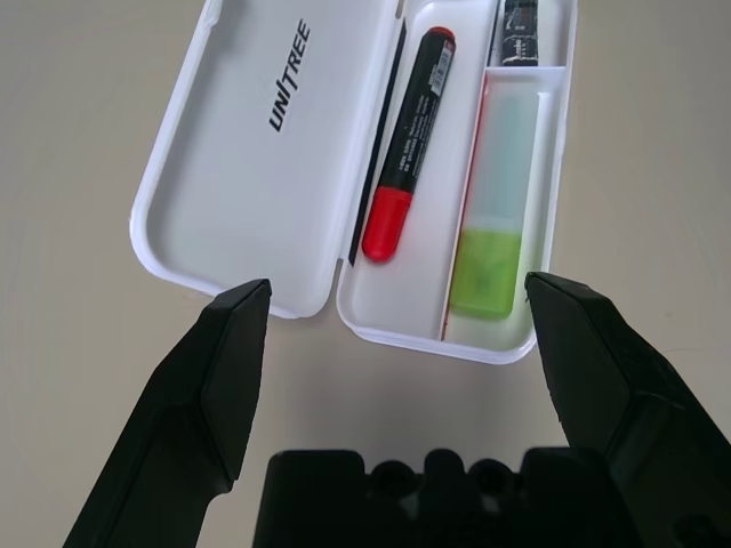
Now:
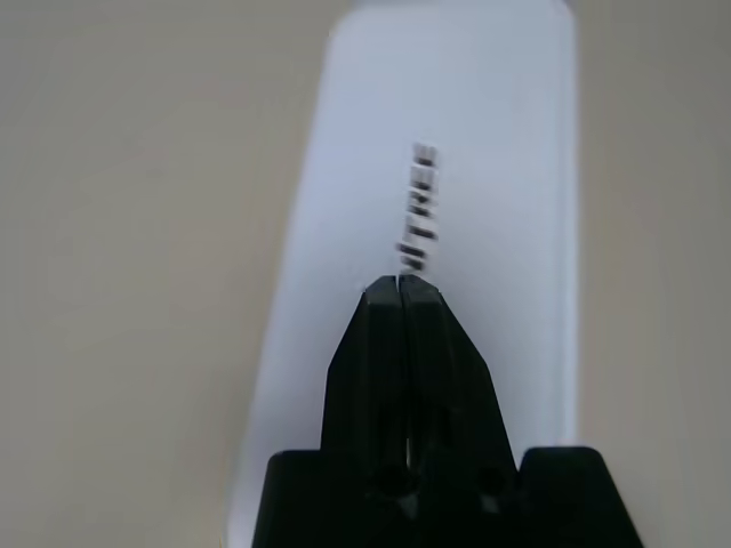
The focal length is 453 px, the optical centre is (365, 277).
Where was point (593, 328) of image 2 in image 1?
[578, 195]
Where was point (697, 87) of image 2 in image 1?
[678, 35]
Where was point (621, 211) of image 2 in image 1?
[609, 120]
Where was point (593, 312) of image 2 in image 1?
[579, 185]
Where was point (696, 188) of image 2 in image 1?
[664, 106]
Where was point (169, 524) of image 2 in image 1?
[289, 281]
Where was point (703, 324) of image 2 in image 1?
[653, 195]
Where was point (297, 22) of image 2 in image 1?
out of view
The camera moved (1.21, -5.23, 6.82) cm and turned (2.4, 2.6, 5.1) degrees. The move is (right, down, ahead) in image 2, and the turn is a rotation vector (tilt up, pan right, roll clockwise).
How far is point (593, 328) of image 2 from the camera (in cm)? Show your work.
Same point in image 1: (578, 195)
Lens distortion: small
Without the rotation = (578, 195) rotated by (-2.4, -2.6, -5.1) degrees = (545, 199)
Parallax in y = 199 − 328 = -129 px
Pixels from centre = 199 − 277 = -78 px
Depth = (focal length × move down − pixels from centre × move ahead) / parallax = (453 × (-5.23) − (-78) × 6.82) / (-129) = (-2369.19 − (-531.96)) / (-129) = -1837.23 / (-129) = 14.2 cm
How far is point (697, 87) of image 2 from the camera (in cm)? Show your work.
Same point in image 1: (678, 35)
Lens distortion: small
Without the rotation = (678, 35) rotated by (-2.4, -2.6, -5.1) degrees = (622, 41)
Parallax in x = 622 − 697 = -75 px
Pixels from centre = 622 − 365 = 257 px
Depth = (focal length × move right − pixels from centre × move ahead) / parallax = (453 × 1.21 − 257 × 6.82) / (-75) = (548.13 − 1752.74) / (-75) = -1204.61 / (-75) = 16.1 cm
